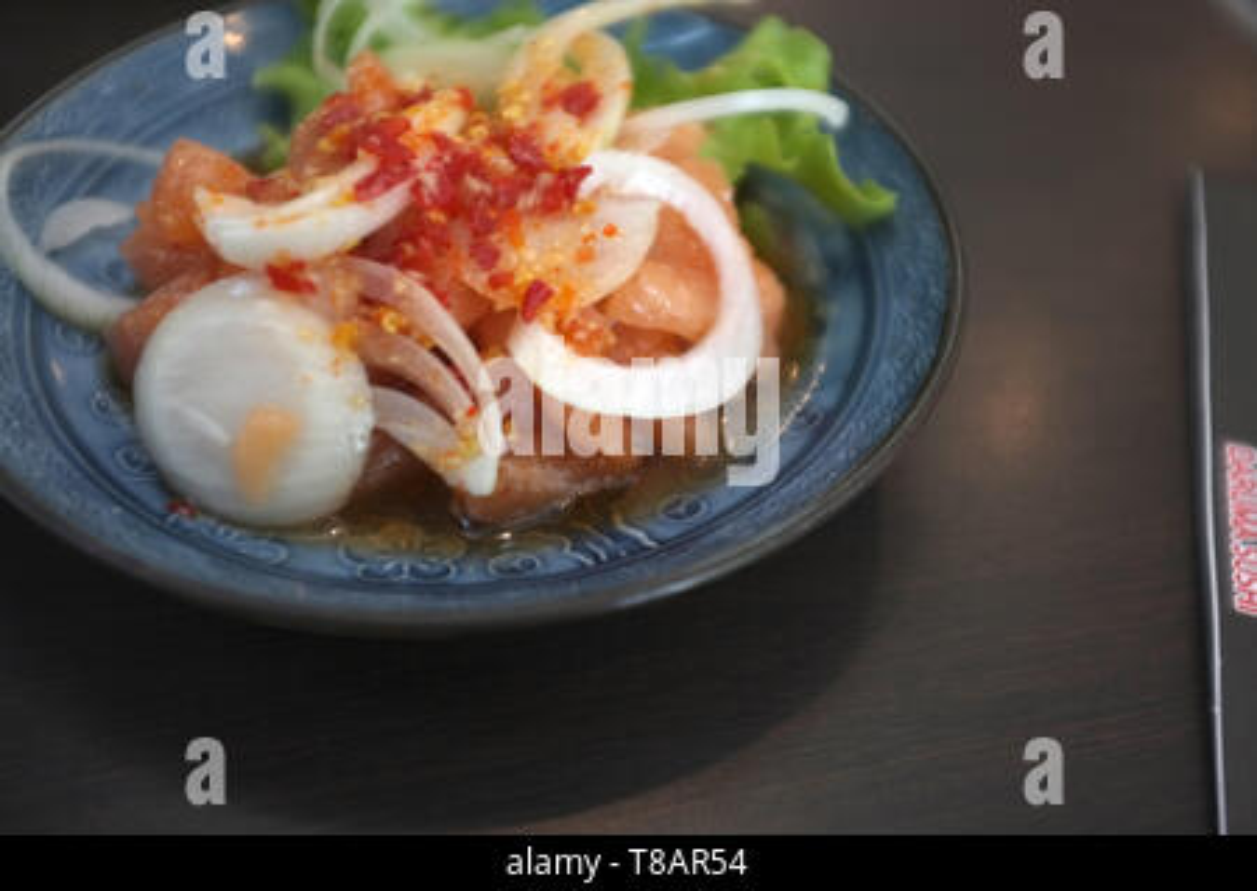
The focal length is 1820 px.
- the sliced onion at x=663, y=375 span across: 4.5 cm
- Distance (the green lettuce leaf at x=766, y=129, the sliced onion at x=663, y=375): 7.8 cm
